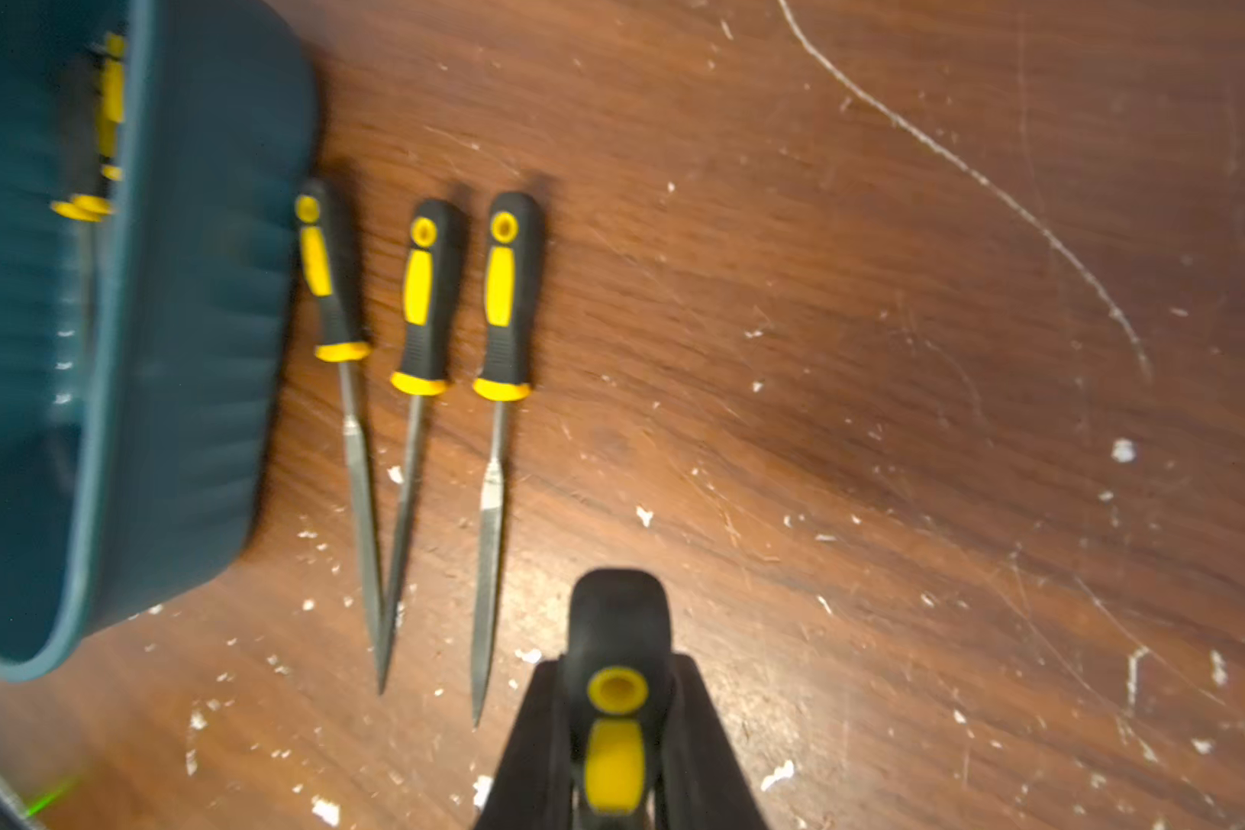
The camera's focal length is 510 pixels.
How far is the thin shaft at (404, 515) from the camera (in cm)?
19.0
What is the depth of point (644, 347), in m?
0.165
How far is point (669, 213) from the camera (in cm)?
16.1
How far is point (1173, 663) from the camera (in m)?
0.124
